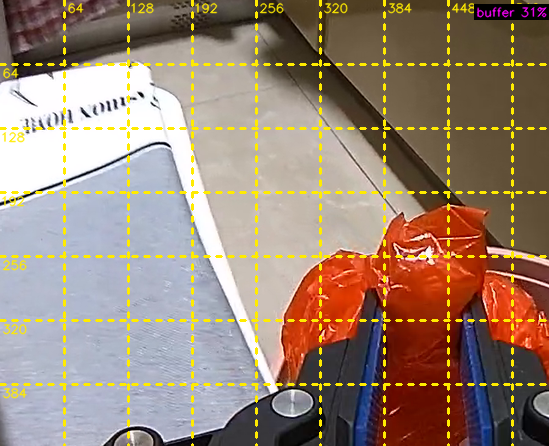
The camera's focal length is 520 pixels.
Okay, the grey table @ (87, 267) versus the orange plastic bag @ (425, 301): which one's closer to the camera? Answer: orange plastic bag
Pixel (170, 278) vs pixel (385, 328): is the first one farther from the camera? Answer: yes
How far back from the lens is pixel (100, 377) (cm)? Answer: 23
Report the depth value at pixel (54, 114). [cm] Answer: 38
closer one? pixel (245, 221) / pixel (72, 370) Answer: pixel (72, 370)
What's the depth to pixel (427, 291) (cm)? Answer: 11
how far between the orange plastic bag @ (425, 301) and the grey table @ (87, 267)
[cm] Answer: 22
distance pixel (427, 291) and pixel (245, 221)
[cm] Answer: 66
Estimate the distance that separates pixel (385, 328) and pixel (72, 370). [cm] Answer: 18
